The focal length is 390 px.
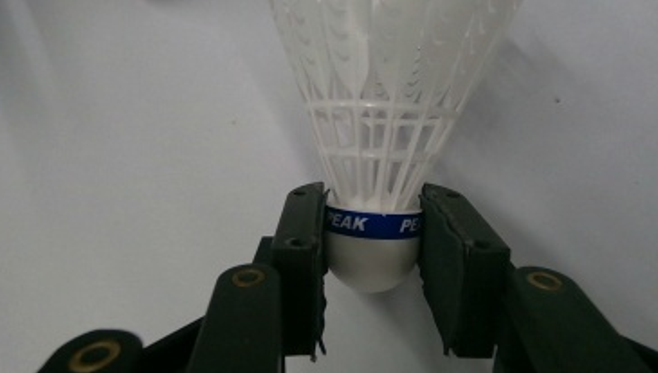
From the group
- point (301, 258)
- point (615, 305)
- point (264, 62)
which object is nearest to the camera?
point (301, 258)

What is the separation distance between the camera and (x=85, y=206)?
15.0 cm

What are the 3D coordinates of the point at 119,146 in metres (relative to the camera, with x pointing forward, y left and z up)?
(0.152, 0.081, 0.015)

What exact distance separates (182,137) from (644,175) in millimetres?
146

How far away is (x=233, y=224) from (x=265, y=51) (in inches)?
2.54

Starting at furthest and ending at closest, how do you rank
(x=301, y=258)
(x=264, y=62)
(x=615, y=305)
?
(x=264, y=62) → (x=615, y=305) → (x=301, y=258)

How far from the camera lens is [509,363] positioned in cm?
6.6

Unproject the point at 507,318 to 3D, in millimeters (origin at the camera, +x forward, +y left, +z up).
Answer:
(67, -31, -23)

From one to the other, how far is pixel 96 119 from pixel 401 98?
139 millimetres

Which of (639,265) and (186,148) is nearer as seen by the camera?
(639,265)

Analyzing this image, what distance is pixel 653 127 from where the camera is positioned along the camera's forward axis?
0.347ft

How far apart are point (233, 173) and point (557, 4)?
0.12m

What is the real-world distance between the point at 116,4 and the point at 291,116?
4.06 inches

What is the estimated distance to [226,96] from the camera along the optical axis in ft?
0.47

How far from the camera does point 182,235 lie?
0.14 meters

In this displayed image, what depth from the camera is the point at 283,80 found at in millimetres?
140

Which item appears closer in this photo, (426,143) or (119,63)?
(426,143)

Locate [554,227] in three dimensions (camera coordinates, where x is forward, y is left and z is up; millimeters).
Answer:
(106, -62, -11)

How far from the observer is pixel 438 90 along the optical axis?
7.3cm

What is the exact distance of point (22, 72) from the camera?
176 mm

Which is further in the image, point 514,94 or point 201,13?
point 201,13

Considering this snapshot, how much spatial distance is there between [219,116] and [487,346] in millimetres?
114

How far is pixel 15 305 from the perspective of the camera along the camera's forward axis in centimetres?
14.8
